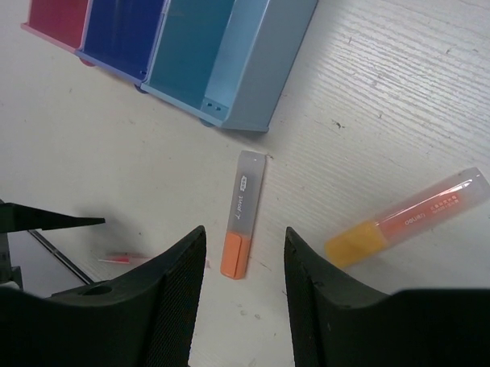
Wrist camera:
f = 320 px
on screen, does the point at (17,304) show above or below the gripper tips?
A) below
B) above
A
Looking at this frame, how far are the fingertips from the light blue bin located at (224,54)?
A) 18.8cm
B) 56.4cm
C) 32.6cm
A
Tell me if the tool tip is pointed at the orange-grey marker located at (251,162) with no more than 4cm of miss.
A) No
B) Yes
A
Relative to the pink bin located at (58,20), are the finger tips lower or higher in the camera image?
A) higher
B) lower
B
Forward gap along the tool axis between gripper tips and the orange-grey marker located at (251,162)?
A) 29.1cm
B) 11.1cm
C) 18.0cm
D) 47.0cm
B
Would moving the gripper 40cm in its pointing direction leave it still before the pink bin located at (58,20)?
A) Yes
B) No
B
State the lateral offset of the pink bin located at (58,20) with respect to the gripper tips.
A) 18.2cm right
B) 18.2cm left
B
